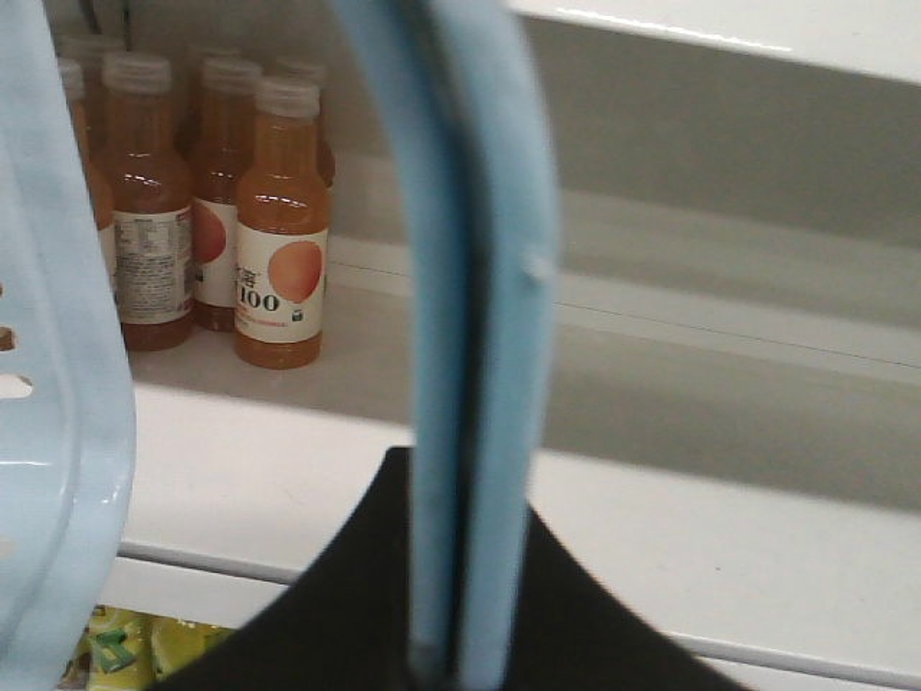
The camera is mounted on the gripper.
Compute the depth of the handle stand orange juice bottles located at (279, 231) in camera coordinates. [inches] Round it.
Estimated at 19in.

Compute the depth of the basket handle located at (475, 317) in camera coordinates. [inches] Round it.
Estimated at 3in.

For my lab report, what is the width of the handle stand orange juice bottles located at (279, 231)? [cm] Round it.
The handle stand orange juice bottles located at (279, 231): about 6cm.

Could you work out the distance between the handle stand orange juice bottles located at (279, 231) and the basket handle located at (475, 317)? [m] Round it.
About 0.44m, straight-line.

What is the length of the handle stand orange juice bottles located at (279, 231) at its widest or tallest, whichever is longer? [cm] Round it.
It's about 21cm long.

